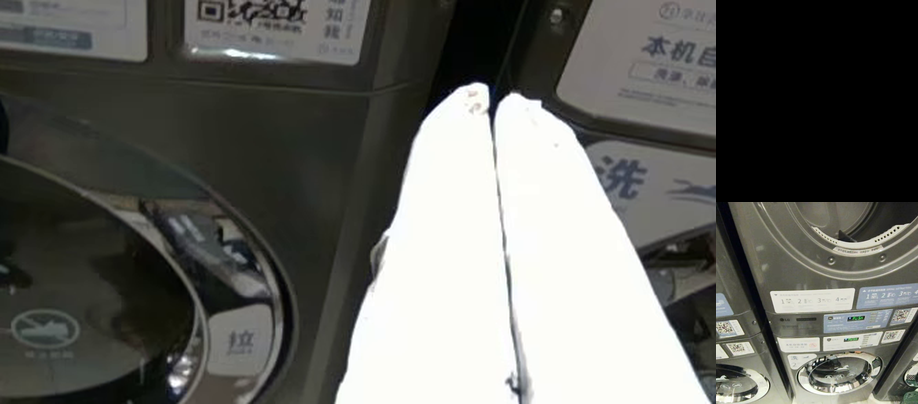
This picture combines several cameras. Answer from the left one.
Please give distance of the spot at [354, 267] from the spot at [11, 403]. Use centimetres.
36.9 centimetres
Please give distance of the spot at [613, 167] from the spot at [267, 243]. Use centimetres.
25.0 centimetres
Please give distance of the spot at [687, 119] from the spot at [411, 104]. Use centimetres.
17.2 centimetres
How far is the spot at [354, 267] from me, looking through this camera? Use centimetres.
69.5 centimetres
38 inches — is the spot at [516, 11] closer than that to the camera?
yes
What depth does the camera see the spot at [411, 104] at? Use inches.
22.7 inches
